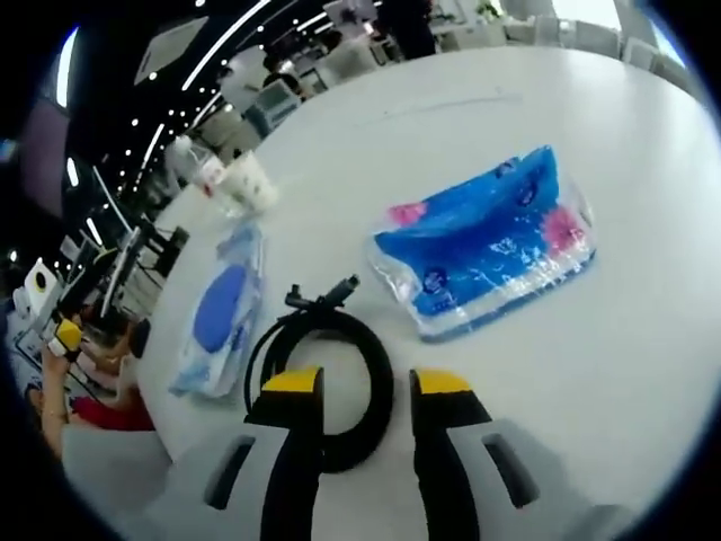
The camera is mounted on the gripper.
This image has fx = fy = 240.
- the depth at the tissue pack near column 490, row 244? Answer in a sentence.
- Relative to the camera, the tissue pack near column 490, row 244 sits at a depth of 132mm.
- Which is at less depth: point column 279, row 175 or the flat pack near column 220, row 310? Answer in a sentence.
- In this photo, of point column 279, row 175 and the flat pack near column 220, row 310, the one closer to the camera is the flat pack near column 220, row 310.
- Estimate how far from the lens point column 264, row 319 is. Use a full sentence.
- The distance between the camera and point column 264, row 319 comes out to 197mm.
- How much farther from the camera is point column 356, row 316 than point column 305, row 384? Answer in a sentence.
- The depth of point column 356, row 316 exceeds that of point column 305, row 384 by 72mm.
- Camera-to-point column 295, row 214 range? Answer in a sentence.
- Point column 295, row 214 has a depth from the camera of 271mm.
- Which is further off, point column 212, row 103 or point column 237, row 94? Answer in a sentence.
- Out of point column 212, row 103 and point column 237, row 94, the one further from the camera is point column 212, row 103.
